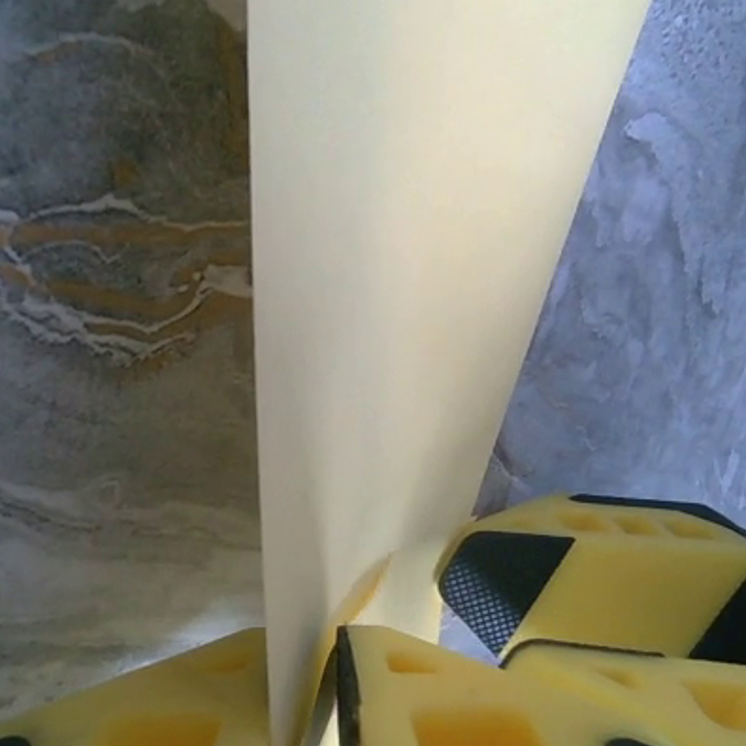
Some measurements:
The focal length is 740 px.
Estimate the sideways and vertical offset of the paper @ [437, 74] from the gripper's line of sight. Say it as you would aloud.
=> Fifteen millimetres to the right and sixty-seven millimetres up.
how much further forward from the gripper tips to the paper
Say it as you would aloud.
=> Thirty millimetres.
